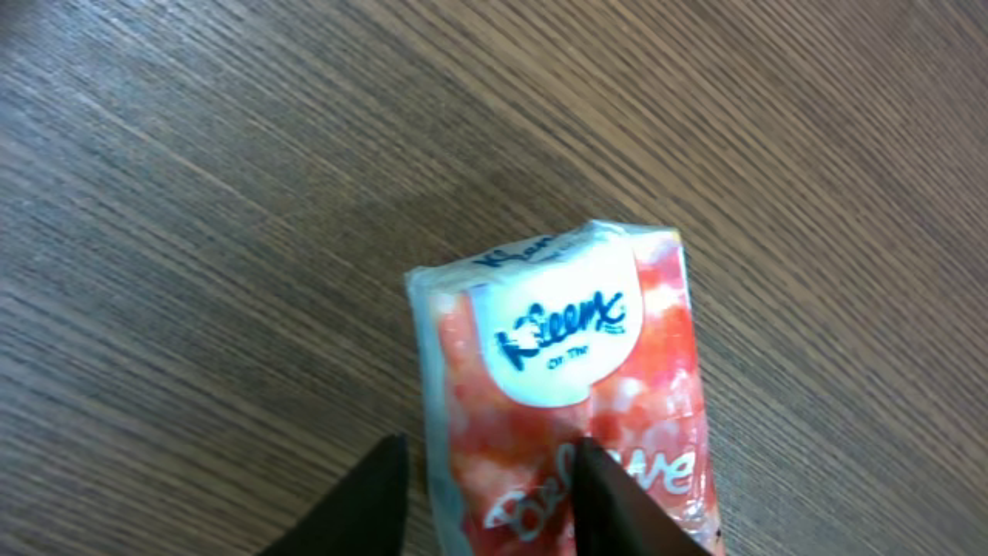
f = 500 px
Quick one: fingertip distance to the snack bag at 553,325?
Estimated at 1.3 inches.
